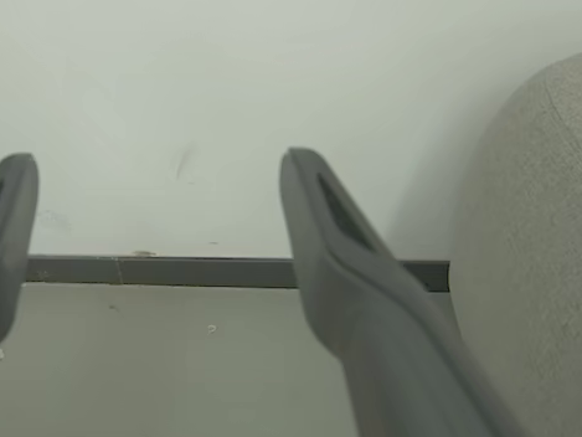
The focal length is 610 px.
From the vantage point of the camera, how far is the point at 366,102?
59.5cm

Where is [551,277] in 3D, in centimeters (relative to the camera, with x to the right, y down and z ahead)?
(14.5, 3.2, 40.7)

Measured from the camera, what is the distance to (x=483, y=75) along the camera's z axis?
57.6 cm

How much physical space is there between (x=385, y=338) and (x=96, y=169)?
0.614 m

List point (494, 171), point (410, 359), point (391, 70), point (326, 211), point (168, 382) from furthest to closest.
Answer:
1. point (168, 382)
2. point (391, 70)
3. point (494, 171)
4. point (326, 211)
5. point (410, 359)

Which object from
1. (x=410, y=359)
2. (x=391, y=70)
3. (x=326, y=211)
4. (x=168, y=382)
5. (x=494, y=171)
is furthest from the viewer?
(x=168, y=382)

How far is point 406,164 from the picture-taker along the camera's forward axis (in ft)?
2.112

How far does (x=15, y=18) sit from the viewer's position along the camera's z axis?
1.724 feet

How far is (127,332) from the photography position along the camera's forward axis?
0.720 metres

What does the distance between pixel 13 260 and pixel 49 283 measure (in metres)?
0.740

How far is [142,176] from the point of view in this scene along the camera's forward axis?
65.7 centimetres

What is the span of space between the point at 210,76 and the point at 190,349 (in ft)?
1.023

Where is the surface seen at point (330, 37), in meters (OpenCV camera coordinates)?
(0.035, -0.157, 0.549)

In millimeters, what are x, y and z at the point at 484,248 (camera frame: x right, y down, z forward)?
(136, 20, 503)

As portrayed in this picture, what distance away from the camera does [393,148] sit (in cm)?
63.1

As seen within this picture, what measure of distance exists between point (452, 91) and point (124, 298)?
1.437 ft

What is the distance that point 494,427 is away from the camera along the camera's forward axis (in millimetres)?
70

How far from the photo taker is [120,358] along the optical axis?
27.30 inches

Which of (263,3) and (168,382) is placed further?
(168,382)

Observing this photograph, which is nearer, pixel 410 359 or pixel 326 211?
pixel 410 359

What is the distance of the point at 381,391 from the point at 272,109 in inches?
21.23

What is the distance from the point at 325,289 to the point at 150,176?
58.8cm
